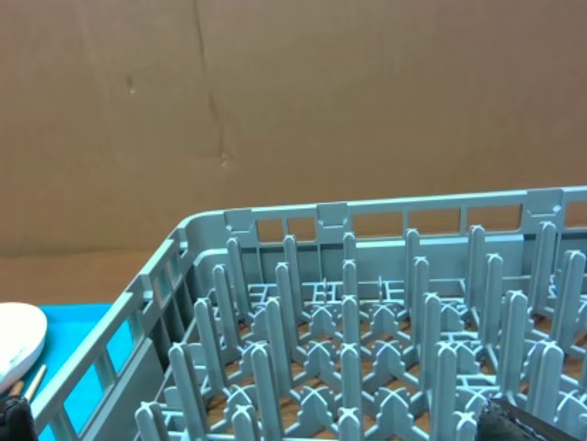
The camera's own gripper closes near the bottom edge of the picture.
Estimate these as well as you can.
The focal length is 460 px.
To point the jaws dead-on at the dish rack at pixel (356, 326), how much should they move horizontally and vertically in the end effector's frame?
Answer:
0.083 metres to the right; 0.138 metres down
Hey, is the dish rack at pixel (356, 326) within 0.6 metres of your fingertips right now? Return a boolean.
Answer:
True
